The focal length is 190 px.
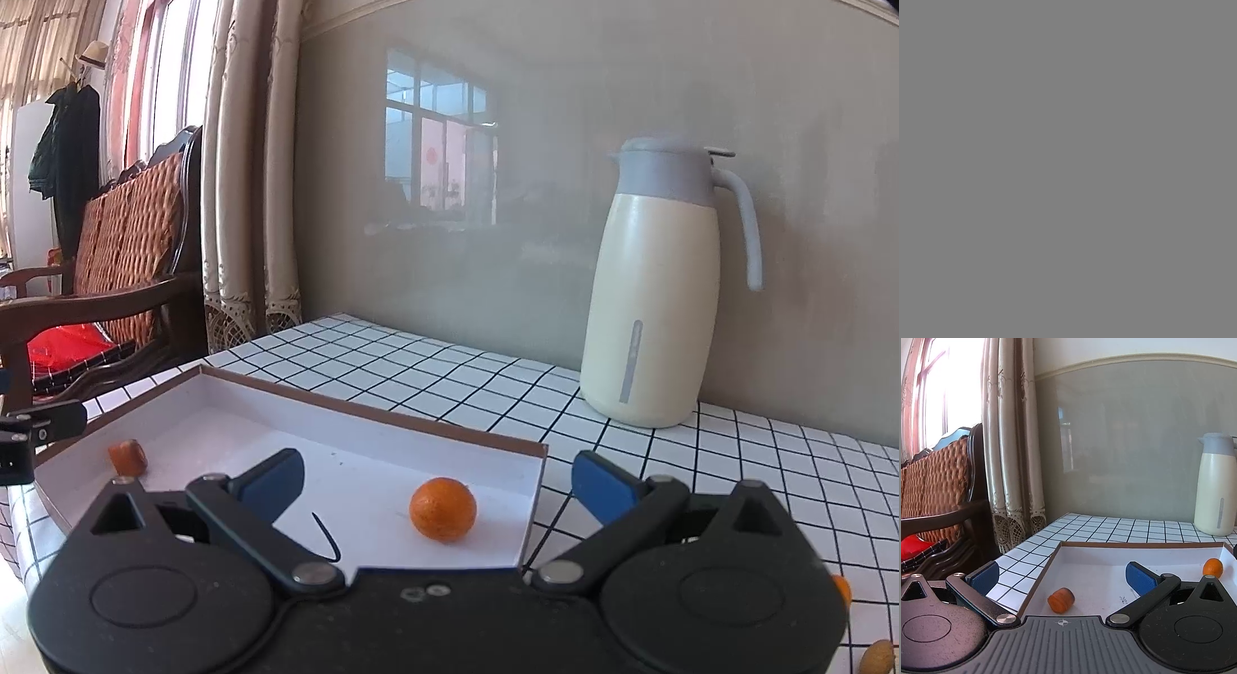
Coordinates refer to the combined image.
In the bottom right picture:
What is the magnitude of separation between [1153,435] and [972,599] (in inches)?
24.61

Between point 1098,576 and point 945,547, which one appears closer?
point 1098,576

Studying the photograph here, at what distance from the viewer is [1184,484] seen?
1.740 feet

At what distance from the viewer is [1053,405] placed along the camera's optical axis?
0.661 meters

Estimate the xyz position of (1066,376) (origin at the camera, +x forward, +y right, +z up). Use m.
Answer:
(0.613, -0.006, 0.488)

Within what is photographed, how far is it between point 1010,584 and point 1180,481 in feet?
1.806

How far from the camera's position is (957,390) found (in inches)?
40.12

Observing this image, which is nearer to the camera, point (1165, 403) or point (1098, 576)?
point (1098, 576)

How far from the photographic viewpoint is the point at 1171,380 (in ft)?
1.524

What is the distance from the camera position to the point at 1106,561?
340 mm

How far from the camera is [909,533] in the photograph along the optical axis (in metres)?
0.417

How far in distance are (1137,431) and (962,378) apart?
4.042 feet

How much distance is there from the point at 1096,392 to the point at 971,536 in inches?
28.49

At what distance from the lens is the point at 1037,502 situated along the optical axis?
27.22 inches

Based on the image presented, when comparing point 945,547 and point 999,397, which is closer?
point 999,397

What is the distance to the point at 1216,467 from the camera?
1.263ft

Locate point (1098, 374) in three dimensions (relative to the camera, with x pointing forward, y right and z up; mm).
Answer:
(564, 107, 466)
